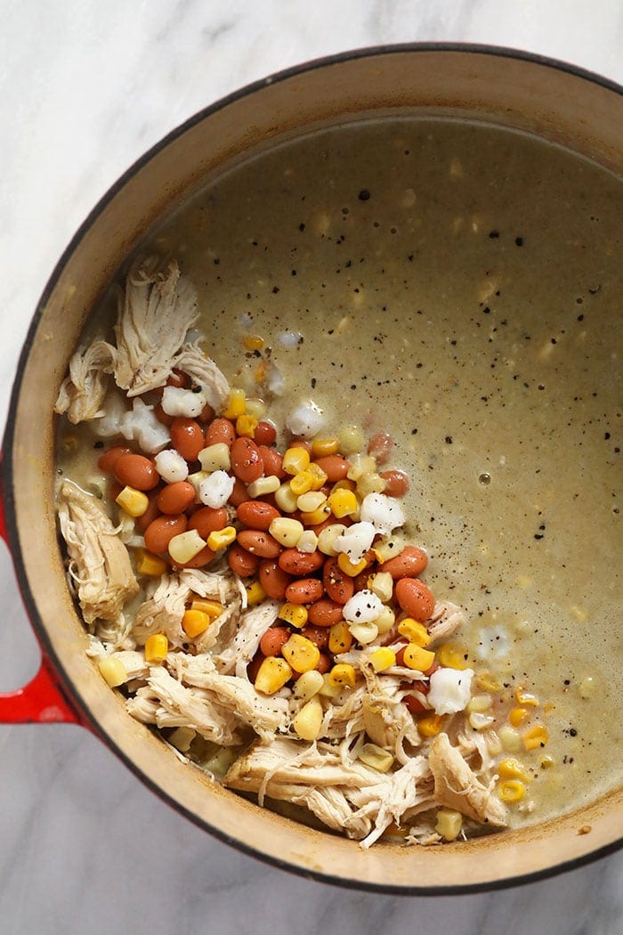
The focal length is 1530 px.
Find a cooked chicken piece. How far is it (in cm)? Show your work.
Position in the image: (95, 556)
Edge pixels: (69, 481), (119, 624)
Apparent size = sqrt((119 - 69)**2 + (624 - 481)**2) = 151 px
Physical size ~ 4.9 cm
Distance from the camera = focal length * physical size / apparent size = 1530 * 4.9 / 151 = 49.6 cm
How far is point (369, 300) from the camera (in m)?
0.500
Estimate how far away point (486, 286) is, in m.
0.501
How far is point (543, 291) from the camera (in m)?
0.502
